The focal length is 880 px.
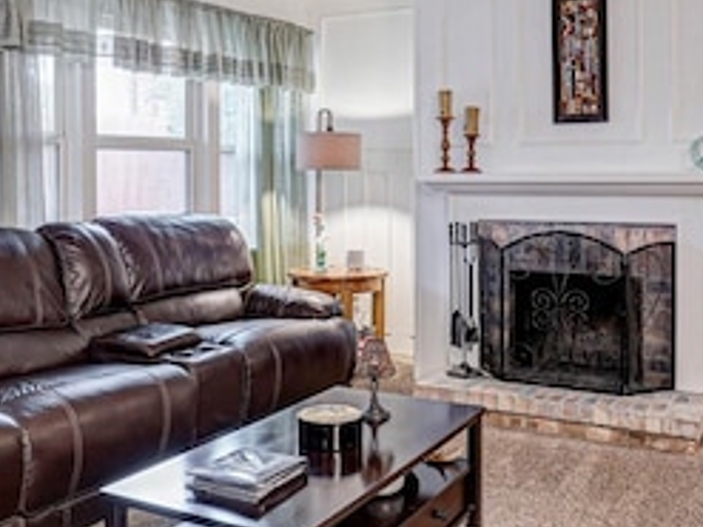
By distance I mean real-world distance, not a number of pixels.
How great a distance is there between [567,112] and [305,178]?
6.30 ft

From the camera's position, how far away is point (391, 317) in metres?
5.50

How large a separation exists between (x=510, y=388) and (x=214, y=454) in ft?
6.89

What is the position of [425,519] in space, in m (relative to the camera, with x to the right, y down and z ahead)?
(0.21, 0.71, 2.58)

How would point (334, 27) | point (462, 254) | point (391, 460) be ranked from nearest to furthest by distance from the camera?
point (391, 460) → point (462, 254) → point (334, 27)

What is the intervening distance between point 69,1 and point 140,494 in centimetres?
273

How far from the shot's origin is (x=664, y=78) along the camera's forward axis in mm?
4059

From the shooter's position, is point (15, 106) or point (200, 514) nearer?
point (200, 514)

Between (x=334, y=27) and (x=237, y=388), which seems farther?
(x=334, y=27)

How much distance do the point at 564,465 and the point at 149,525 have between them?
1.57 metres

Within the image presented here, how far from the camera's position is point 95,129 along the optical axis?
4376 millimetres

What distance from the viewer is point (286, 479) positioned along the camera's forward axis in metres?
2.12

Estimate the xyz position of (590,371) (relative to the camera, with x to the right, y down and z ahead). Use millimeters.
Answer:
(1139, 500, 4273)

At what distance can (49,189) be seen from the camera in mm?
4164

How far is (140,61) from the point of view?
443 centimetres

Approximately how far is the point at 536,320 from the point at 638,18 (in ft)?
5.05

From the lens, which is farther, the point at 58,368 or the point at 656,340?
the point at 656,340

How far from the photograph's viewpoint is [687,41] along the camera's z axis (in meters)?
3.99

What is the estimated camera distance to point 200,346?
11.2 ft

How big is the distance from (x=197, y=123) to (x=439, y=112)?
4.71 ft

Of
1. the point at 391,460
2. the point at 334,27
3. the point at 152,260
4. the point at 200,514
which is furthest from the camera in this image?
the point at 334,27

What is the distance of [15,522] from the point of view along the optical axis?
101 inches

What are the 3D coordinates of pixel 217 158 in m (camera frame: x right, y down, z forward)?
(-0.79, -0.64, 5.19)
